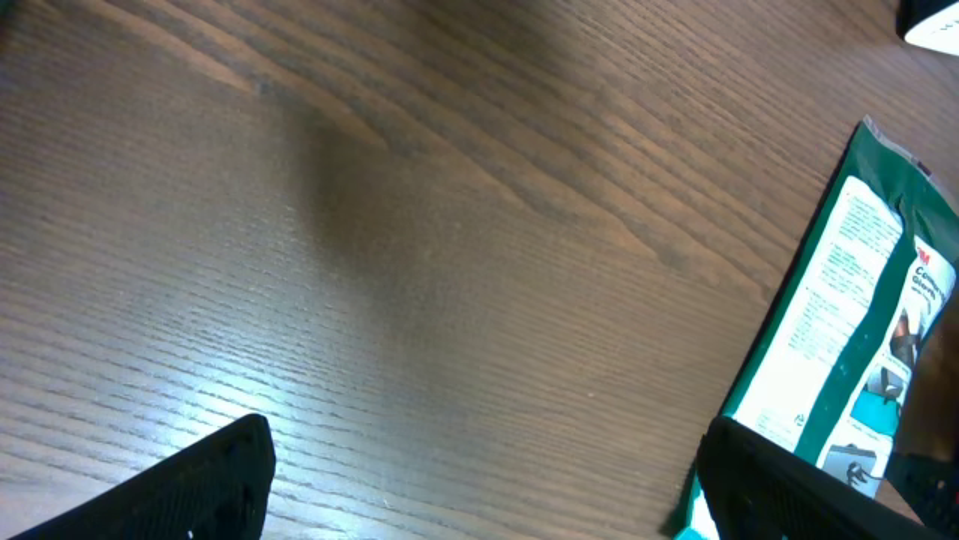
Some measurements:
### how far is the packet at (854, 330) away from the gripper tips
32.9 cm

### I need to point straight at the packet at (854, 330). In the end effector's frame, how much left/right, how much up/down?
24.3 cm right, 10.2 cm down

